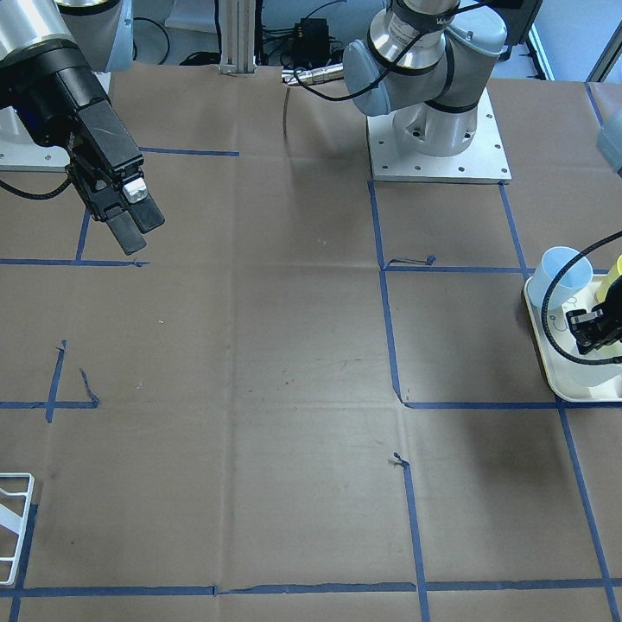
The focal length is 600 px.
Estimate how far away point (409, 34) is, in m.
0.830
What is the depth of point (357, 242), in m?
1.006
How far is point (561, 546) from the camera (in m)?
0.778
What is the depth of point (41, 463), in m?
0.800
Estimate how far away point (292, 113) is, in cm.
113.5
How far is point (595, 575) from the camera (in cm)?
76.4
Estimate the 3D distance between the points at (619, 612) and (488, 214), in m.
0.625
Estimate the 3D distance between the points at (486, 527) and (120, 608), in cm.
47.1
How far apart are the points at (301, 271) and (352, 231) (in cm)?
12.2
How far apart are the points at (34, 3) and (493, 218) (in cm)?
80.1
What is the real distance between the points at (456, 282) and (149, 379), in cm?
51.1
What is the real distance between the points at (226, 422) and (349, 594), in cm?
27.1
